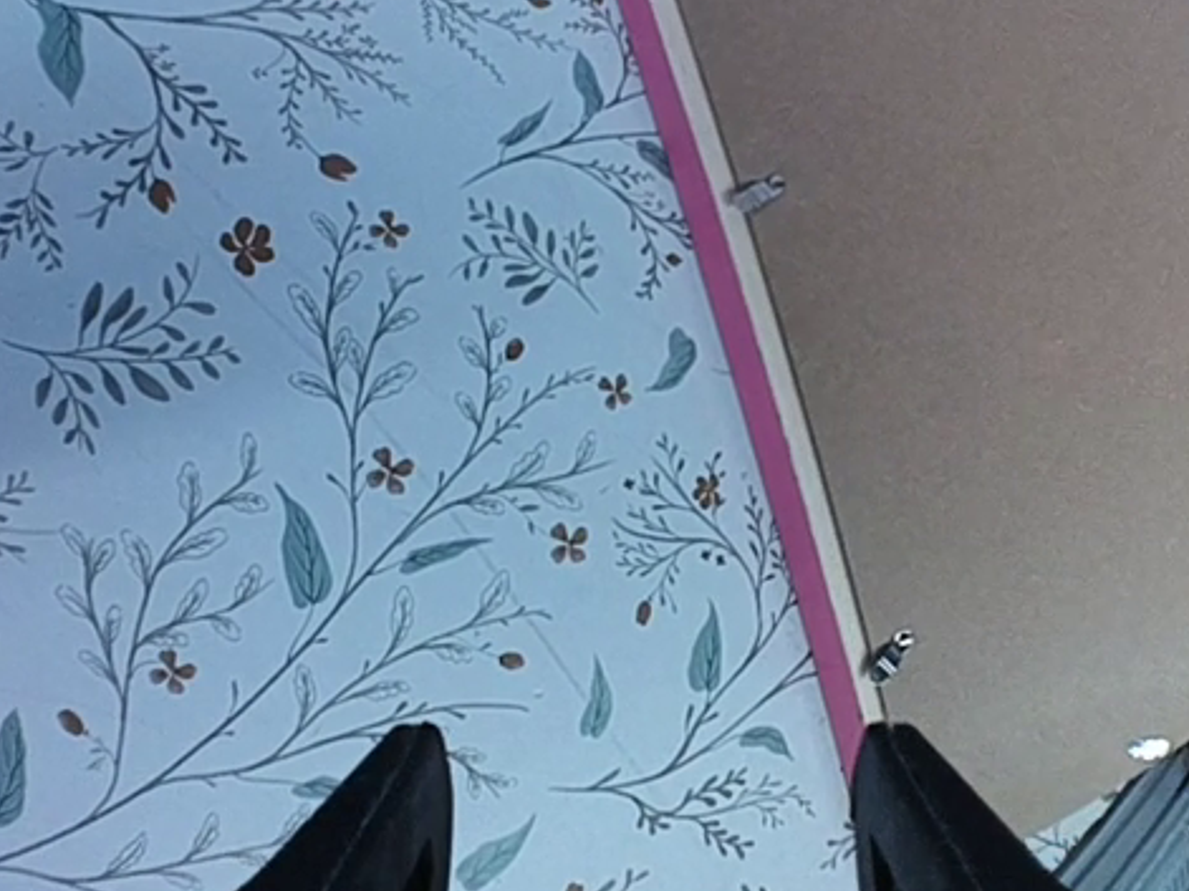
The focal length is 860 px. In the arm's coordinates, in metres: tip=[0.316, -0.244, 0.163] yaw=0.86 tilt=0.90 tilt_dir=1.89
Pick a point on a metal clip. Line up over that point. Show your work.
Metal clip: pixel (887, 665)
Where the gripper would land: (345, 651)
Gap right in the image ≈ 0.187 m
Gap up in the image ≈ -0.010 m
Image right, in the arm's axes = (cos(yaw), sin(yaw)) = (cos(0.86), sin(0.86)) = (0.652, 0.758)
Image up, in the arm's axes = (-sin(yaw), cos(yaw)) = (-0.758, 0.652)
Move = gap right × image right + gap up × image up = 0.187 × (0.652, 0.758) + (-0.010) × (-0.758, 0.652) = (0.130, 0.135) m
New position = tip + move = (0.316, -0.244) + (0.130, 0.135) = (0.446, -0.109) m
Distance to move = √(0.130² + 0.135²) = 0.187 m
Lined up already (within 0.02 m)? 0.187 ≥ 0.02, so no
